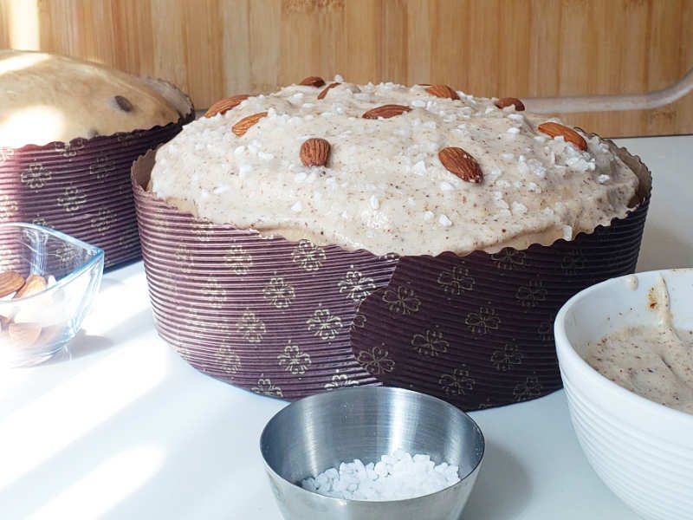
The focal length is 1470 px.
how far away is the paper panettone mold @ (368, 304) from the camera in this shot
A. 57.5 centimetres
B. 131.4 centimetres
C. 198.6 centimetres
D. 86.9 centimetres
A

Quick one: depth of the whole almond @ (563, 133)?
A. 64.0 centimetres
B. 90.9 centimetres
A

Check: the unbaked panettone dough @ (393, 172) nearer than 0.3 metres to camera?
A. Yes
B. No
B

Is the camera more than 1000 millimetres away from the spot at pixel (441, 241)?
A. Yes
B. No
B

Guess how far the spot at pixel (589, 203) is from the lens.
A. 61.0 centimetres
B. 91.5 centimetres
A

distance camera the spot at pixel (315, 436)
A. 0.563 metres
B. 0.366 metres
A

